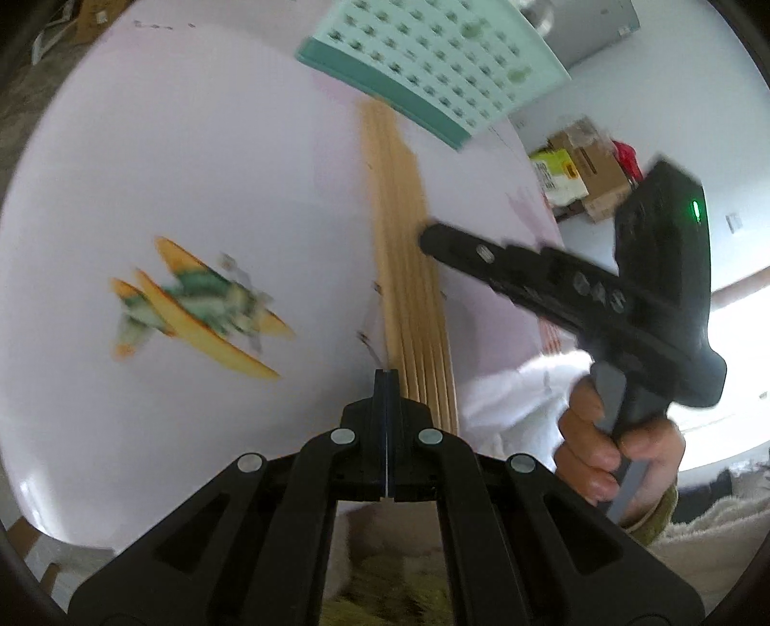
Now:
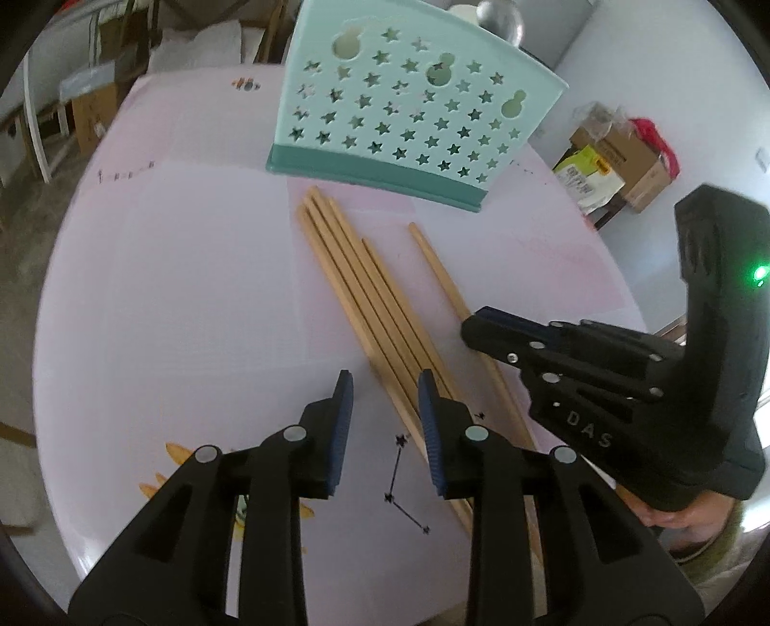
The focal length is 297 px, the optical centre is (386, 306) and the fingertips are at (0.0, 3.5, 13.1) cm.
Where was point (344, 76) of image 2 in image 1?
[396, 5]
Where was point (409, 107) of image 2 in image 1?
[436, 46]
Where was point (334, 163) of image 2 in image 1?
[357, 71]
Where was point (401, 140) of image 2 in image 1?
[419, 70]
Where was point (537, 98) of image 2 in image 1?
[540, 78]
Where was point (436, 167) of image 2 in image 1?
[438, 101]
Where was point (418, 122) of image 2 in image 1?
[438, 60]
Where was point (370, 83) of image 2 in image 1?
[414, 17]
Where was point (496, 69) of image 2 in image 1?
[517, 43]
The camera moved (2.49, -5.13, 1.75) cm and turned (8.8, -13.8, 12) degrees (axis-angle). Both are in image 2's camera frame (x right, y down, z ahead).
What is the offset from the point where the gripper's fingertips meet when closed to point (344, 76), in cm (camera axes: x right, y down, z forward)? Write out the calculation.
In image 1: (396, 5)
Lens distortion: too large to triangulate
Depth by eye ~ 14.0 cm
Right of the camera ~ -2.6 cm
Down from the camera ~ -14.1 cm
From the fingertips = (right, down, depth) - fingertips = (-2.6, -14.1, 14.0) - (0.0, 3.5, 13.1) = (-2.6, -17.6, 0.9) cm
Is that point where the fingertips would close? no
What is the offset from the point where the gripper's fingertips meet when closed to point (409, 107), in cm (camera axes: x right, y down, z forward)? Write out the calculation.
In image 1: (436, 46)
Lens distortion: too large to triangulate
Depth by eye ~ 16.5 cm
Right of the camera ~ 1.5 cm
Down from the camera ~ -13.3 cm
From the fingertips = (right, down, depth) - fingertips = (1.5, -13.3, 16.5) - (0.0, 3.5, 13.1) = (1.5, -16.8, 3.4) cm
Is that point where the fingertips would close? no
